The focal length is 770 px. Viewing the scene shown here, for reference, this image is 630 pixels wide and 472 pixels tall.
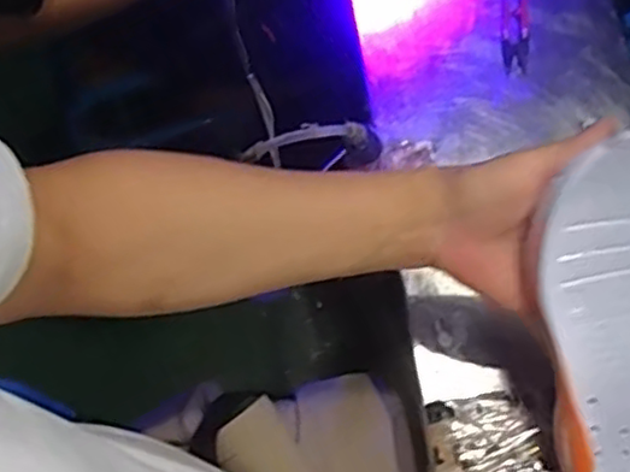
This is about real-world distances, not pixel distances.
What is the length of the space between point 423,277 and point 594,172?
0.204m

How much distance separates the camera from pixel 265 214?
17.54 inches

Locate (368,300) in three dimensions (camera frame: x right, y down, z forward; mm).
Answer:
(89, 103, 1257)

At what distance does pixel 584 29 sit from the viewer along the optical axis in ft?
2.172

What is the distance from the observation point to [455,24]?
2.202 ft

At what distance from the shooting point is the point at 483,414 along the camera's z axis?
0.547 metres

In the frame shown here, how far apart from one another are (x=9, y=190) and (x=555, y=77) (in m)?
0.471

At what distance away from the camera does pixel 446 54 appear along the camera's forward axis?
0.665m

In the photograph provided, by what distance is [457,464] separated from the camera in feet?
1.768

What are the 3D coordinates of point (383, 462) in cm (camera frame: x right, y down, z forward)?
(5.5, 17.6, 60.7)

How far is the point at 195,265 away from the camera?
436 mm

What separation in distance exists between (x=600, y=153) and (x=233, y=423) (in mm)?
297

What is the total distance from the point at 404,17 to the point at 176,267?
0.367 m

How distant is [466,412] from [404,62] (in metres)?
0.302

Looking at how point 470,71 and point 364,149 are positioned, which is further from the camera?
point 470,71

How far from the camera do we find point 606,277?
45.7cm

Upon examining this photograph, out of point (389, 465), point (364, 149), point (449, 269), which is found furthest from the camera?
point (389, 465)

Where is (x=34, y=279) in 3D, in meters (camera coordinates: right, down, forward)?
(-0.145, 0.022, 0.416)

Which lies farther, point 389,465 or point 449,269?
point 389,465

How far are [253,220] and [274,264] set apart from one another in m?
0.029

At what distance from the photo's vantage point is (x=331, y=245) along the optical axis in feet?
1.498

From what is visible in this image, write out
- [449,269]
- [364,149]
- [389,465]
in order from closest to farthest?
[449,269] < [364,149] < [389,465]
